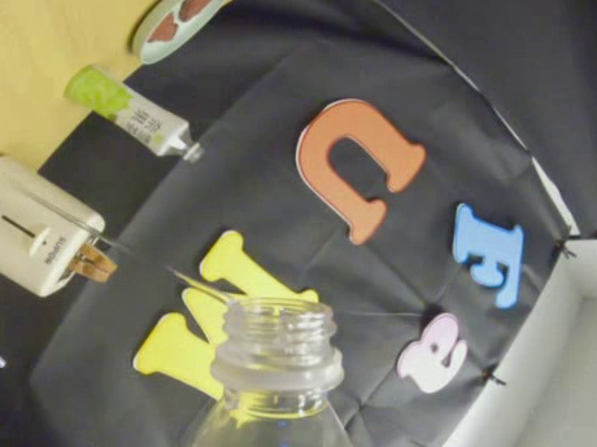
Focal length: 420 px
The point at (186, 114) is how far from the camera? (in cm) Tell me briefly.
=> It's 74.5 cm away.
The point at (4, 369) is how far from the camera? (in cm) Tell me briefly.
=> It's 59.0 cm away.
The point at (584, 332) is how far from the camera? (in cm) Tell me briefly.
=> It's 143.9 cm away.
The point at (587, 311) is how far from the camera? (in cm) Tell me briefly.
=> It's 150.6 cm away.
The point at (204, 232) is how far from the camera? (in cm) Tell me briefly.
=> It's 77.1 cm away.
